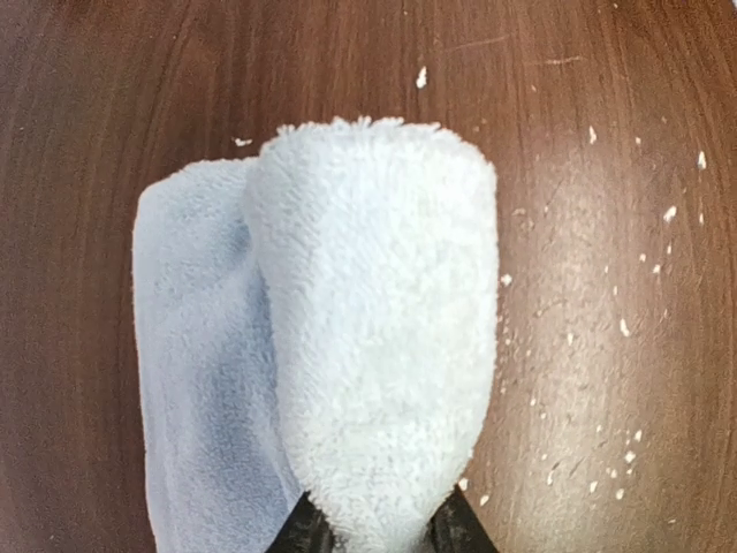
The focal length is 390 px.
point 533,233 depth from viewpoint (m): 0.118
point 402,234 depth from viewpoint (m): 0.068
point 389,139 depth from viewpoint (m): 0.069
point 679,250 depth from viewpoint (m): 0.112
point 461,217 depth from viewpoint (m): 0.072
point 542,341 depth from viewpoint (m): 0.115
